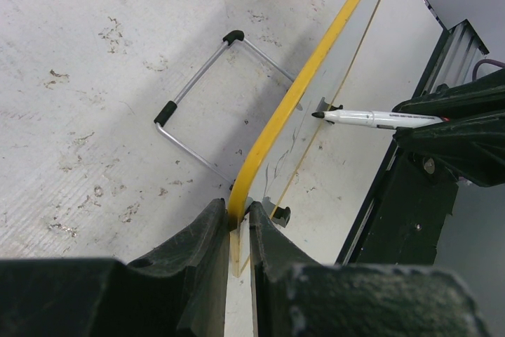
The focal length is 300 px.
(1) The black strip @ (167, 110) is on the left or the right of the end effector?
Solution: Left.
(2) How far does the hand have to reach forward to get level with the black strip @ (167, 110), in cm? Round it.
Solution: 15 centimeters.
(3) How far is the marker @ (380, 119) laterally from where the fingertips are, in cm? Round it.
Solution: Right: 8 centimeters.
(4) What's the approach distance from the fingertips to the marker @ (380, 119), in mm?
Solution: 55 millimeters.
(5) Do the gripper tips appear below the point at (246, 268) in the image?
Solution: No.
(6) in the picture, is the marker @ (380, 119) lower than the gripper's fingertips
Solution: No.
